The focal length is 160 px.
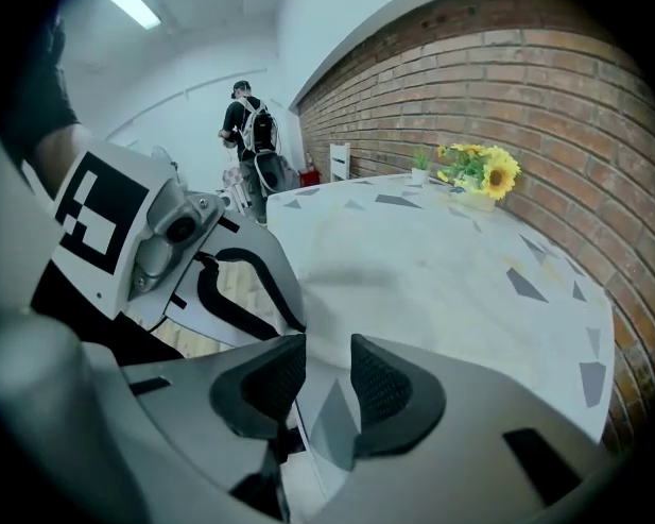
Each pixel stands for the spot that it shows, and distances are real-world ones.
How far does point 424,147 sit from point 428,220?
465 mm

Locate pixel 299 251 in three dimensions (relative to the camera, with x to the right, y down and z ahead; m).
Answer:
(-0.042, -0.016, 0.242)

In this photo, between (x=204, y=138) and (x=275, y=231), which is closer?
(x=275, y=231)

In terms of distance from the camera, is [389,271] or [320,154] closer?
[389,271]

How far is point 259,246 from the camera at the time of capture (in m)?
0.12

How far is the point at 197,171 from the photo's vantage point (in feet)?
6.51

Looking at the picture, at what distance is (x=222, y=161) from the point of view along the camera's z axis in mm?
2028

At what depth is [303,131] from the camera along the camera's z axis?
1974 mm

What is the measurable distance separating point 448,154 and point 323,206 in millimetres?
397

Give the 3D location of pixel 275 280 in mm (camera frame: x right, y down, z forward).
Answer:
(-40, 14, 121)

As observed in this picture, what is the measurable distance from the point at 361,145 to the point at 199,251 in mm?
1120

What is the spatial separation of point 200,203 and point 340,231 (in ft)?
0.72

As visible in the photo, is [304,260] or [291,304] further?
[304,260]

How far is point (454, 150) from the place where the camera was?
0.31 meters

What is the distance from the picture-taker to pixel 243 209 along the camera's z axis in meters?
2.32

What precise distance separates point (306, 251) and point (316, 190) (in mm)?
304

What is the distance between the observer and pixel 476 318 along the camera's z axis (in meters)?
0.13

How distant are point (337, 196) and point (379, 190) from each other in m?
0.13

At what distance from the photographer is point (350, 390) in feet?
0.34

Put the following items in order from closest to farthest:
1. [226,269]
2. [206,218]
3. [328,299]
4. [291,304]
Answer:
[206,218] → [291,304] → [328,299] → [226,269]

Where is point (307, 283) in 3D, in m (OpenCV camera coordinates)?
(-0.024, 0.026, 0.192)

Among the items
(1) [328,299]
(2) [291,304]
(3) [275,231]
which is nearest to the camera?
(2) [291,304]

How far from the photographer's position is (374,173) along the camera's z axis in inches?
34.36
